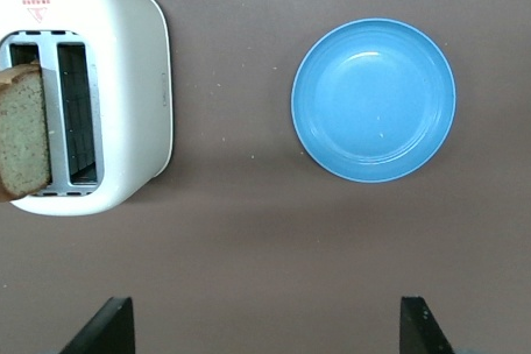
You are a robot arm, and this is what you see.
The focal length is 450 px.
direction to move the white toaster to reach the blue plate at (375, 92), left or right: right
The blue plate at (375, 92) is the target; the vertical direction the white toaster needs to travel in the image is down.
